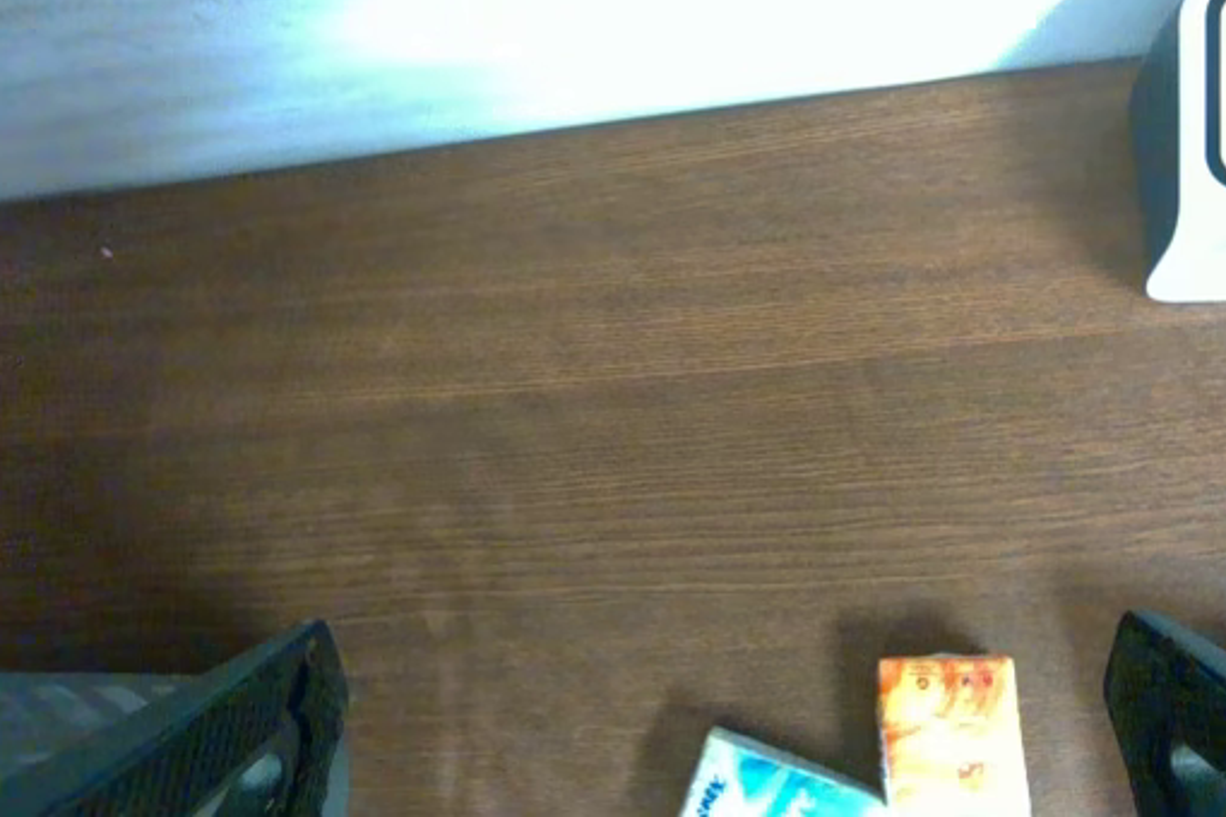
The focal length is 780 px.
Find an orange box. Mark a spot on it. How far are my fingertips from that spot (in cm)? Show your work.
Where the fingertips would meet: pixel (723, 662), depth ≈ 9.5 cm
Orange box: pixel (950, 724), depth ≈ 30.3 cm
Ahead = object depth − fingertip depth = 30.3 − 9.5 = 20.8 cm
Right of the fingertips ≈ 8.6 cm
Down from the fingertips ≈ 9.8 cm
Straight-line distance = √(ahead² + right² + down²) = √(20.8² + 8.6² + 9.8²) = 24.5 cm
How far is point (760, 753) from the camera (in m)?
0.313
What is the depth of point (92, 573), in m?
0.393
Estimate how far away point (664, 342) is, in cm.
39.3
